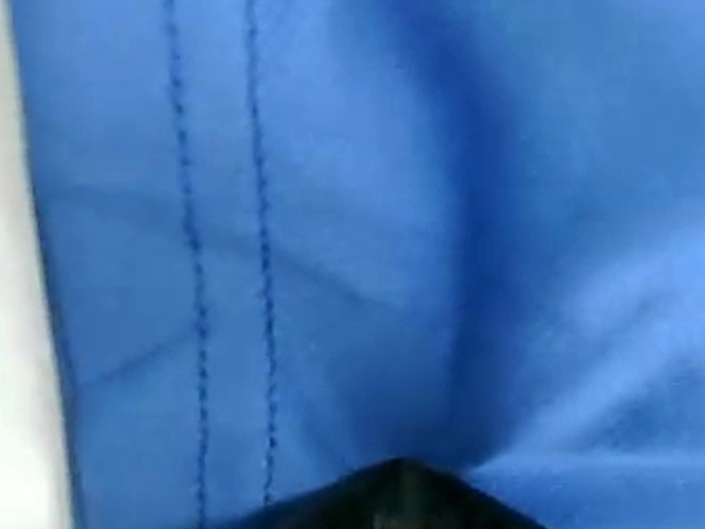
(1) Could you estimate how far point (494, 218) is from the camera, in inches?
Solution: about 4.1 in
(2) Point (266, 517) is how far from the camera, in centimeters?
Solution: about 11.9 cm
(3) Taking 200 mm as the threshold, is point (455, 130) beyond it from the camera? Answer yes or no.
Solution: no
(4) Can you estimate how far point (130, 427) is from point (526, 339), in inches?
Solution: about 1.9 in
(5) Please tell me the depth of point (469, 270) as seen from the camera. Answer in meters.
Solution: about 0.108 m
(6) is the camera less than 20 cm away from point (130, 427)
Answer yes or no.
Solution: yes
